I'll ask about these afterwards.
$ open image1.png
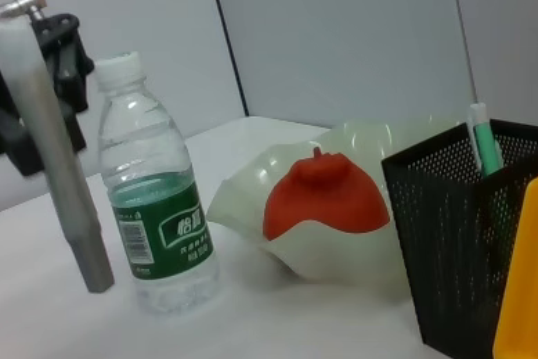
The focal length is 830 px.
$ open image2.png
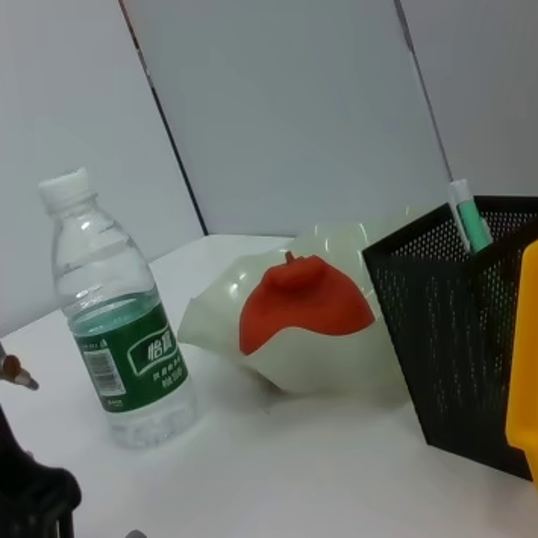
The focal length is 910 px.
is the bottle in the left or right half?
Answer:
left
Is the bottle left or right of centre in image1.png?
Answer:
left
